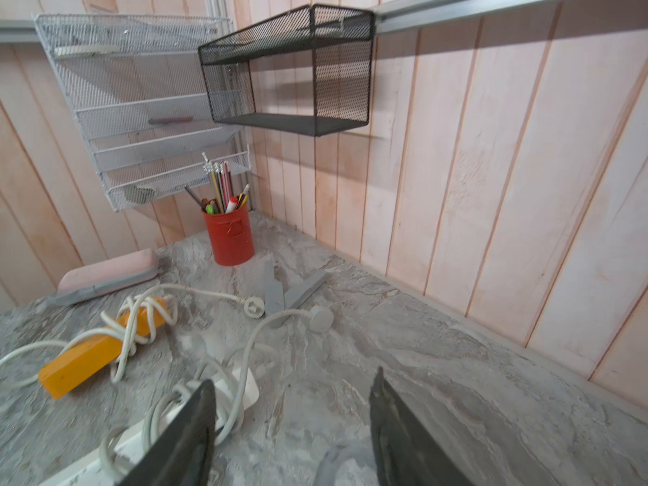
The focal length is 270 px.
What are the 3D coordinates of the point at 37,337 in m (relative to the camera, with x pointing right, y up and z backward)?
(-0.485, -0.150, -0.409)

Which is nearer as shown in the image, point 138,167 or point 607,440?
point 607,440

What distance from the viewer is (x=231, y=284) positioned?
1.684 feet

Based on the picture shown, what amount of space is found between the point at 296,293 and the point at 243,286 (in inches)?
4.70

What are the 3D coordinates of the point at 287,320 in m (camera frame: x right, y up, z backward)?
(-0.062, -0.117, -0.436)

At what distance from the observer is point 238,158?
0.669 m

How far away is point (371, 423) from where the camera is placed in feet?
0.316

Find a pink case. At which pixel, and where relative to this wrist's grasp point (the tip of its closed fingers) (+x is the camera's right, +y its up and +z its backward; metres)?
(107, 276), offset (-0.411, -0.011, -0.390)

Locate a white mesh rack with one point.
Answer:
[132, 62]

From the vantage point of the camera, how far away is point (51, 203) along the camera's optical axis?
51.5 centimetres

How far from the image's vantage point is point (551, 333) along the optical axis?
0.392 metres

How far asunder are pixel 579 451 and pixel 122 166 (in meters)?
0.787

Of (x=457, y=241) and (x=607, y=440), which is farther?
(x=457, y=241)

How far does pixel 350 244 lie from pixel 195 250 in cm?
36.6

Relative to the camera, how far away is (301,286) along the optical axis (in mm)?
474

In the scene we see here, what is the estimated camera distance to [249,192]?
811 mm

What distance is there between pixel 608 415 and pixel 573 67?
338 mm

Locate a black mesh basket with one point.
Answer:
(344, 76)

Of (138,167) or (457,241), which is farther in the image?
(138,167)

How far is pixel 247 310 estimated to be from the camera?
1.431ft
